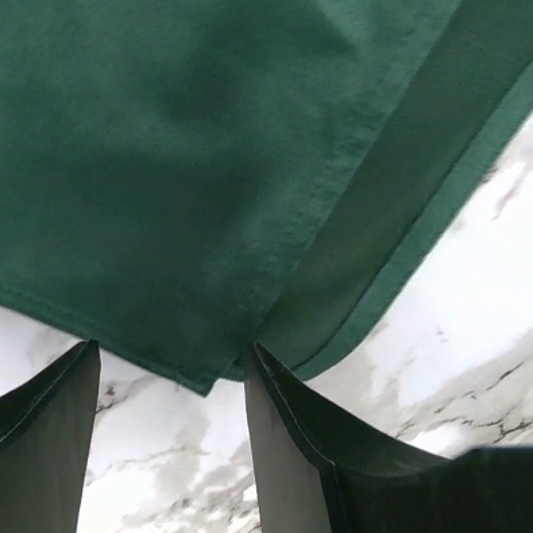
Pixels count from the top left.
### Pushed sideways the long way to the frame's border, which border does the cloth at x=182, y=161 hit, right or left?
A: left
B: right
B: right

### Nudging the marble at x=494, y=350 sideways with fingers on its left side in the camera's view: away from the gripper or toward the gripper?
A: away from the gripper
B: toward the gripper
A: away from the gripper

